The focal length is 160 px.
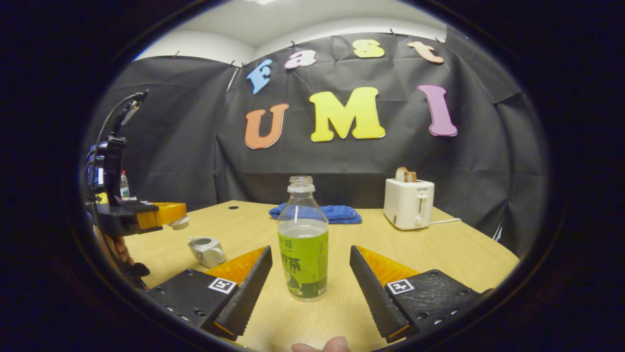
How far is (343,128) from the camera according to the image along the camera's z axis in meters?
0.683

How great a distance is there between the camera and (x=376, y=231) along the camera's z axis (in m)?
0.432

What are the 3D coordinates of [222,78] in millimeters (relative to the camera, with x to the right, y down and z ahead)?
(-869, -1077, 983)

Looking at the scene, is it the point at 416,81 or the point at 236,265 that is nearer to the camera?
the point at 236,265

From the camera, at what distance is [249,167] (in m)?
0.877

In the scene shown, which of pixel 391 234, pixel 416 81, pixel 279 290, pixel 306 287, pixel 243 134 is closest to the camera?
pixel 306 287

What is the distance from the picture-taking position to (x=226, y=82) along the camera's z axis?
1.038 meters

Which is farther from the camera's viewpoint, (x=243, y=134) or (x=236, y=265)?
(x=243, y=134)

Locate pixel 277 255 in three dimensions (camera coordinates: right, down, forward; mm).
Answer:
(-84, 195, 308)

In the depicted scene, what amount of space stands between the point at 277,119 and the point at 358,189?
62.7 centimetres

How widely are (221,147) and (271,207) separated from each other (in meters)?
0.664

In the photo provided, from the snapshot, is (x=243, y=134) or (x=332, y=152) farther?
(x=243, y=134)

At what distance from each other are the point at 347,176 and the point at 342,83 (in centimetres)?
57.7

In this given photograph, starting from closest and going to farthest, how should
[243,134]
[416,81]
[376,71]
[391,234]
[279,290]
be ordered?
1. [279,290]
2. [391,234]
3. [416,81]
4. [376,71]
5. [243,134]

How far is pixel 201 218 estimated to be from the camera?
0.515 meters

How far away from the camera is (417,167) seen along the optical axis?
0.560 metres

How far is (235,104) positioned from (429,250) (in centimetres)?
144.6

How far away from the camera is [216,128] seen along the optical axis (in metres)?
0.996

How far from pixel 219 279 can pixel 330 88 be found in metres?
0.921

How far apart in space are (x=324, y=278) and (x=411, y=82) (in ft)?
3.078

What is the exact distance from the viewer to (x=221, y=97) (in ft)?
3.342

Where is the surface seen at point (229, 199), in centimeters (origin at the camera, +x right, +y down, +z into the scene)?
(-57.8, 15.1, 94.5)

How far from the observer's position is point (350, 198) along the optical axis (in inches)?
27.23
